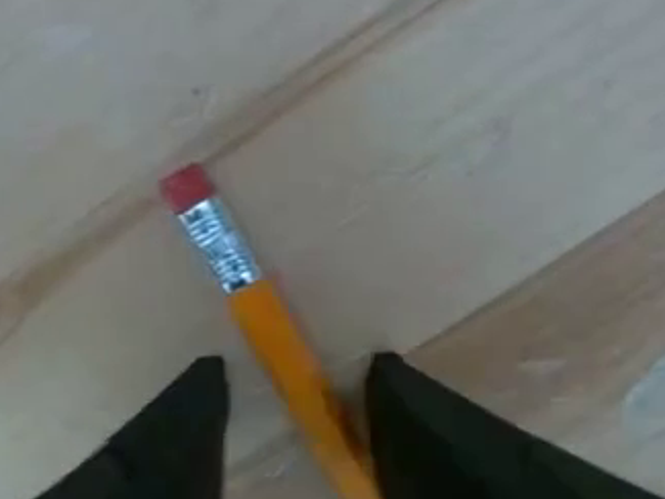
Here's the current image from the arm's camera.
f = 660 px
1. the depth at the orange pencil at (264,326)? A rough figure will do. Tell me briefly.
Depth: 0.09 m.
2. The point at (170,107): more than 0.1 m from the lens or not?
no
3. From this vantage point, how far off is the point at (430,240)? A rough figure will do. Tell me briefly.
The depth is 0.09 m.
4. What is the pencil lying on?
A wooden surface
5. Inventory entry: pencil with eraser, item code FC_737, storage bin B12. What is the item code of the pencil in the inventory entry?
FC_737
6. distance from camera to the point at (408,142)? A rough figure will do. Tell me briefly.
It's about 0.08 m away.
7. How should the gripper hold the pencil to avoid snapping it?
Gently, around the middle
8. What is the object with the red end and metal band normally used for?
It is normally used for writing or drawing on paper.
